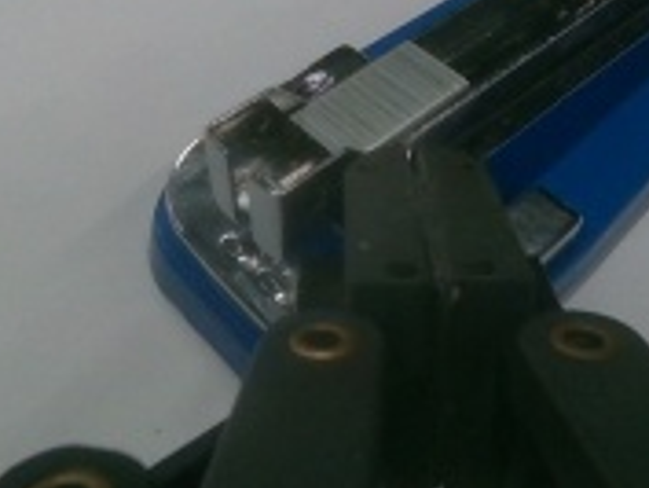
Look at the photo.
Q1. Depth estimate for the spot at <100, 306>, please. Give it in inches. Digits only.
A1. 5.1

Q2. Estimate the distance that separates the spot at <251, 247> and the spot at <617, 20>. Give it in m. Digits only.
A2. 0.073

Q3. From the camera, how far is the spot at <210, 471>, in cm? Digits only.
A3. 5.8

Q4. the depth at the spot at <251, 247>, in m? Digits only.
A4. 0.108

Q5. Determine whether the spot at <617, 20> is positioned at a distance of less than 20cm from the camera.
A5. yes

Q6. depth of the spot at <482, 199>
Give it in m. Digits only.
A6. 0.084

